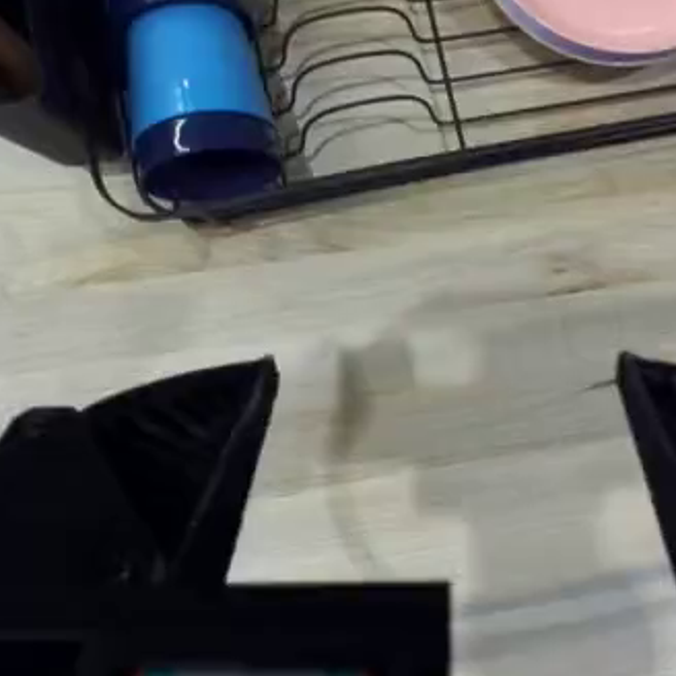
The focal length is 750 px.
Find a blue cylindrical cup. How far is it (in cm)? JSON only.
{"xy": [196, 97], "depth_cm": 36.9}
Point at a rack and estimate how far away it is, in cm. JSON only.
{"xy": [417, 89], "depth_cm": 47.3}
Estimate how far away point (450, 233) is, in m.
0.465
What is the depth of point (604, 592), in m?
0.446
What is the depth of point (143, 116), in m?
0.373
